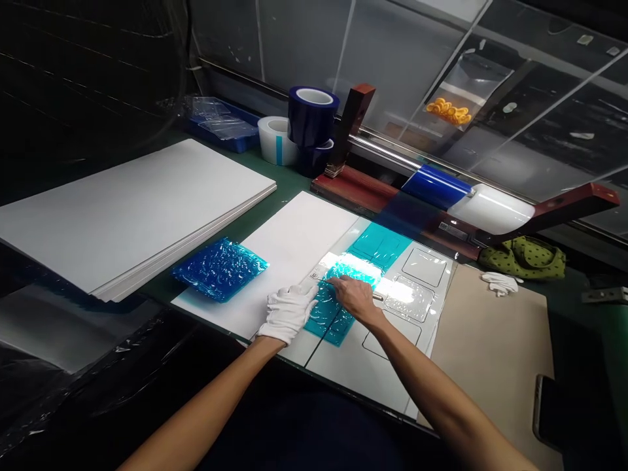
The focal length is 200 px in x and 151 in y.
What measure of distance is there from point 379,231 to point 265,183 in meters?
0.377

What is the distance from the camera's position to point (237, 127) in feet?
2.128

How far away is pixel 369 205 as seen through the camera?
22.85 inches

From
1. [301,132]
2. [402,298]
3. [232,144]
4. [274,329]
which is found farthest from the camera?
[402,298]

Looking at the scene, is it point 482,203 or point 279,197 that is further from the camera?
point 279,197

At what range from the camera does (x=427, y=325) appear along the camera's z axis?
47.1cm

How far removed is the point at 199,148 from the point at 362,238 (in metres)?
0.573

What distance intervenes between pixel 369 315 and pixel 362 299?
37 millimetres

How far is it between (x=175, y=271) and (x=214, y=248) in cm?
8.7

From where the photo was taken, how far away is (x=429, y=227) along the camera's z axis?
55.4 cm

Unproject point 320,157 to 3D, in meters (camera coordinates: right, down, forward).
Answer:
(0.023, -0.308, 0.601)

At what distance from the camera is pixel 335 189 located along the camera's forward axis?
2.012ft

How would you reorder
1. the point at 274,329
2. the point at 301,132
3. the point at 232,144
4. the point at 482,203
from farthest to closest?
the point at 232,144
the point at 301,132
the point at 482,203
the point at 274,329

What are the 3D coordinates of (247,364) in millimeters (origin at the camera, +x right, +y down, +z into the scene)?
(-96, 254, 313)

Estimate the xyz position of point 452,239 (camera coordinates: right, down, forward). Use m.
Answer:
(0.423, 0.015, 0.574)

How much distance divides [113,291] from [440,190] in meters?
0.754

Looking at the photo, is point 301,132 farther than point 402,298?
No

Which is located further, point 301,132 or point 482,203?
point 301,132

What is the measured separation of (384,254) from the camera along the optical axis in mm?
558

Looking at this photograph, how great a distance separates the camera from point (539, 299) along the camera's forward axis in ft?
1.787

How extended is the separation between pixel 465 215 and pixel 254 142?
727 millimetres

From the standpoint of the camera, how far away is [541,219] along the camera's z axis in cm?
40.4

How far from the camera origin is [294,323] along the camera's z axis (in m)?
0.381
